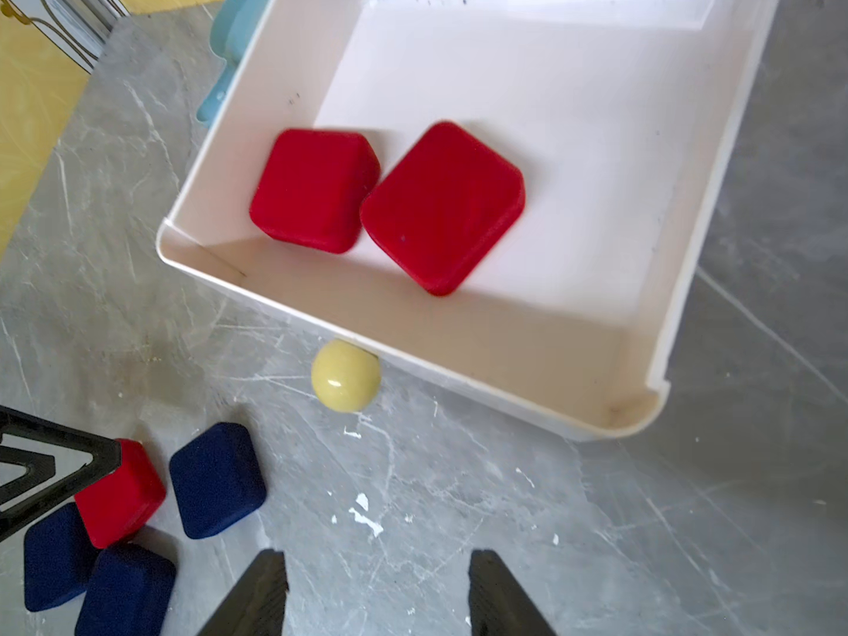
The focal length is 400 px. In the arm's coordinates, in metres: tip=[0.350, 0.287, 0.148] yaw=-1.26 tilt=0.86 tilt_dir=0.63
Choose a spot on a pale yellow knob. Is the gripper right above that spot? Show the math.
Pale yellow knob: at (344, 369)
Spot straight below the gripper: (460, 529)
Error right in the image ≈ -0.025 m
Error up in the image ≈ 0.060 m
Image right, in the arm's axes = (cos(yaw), sin(yaw)) = (cos(-1.26), sin(-1.26)) = (0.306, -0.952)
Image up, in the arm's axes = (-sin(yaw), cos(yaw)) = (0.952, 0.306)
Move = error right × image right + error up × image up = -0.025 × (0.306, -0.952) + 0.060 × (0.952, 0.306) = (0.049, 0.042) m
Goal = tip + move = (0.350, 0.287) + (0.049, 0.042) = (0.399, 0.329) m
Distance to move = √(0.049² + 0.042²) = 0.065 m
Lined up (within 0.02 m)? 0.065 ≥ 0.02, so no
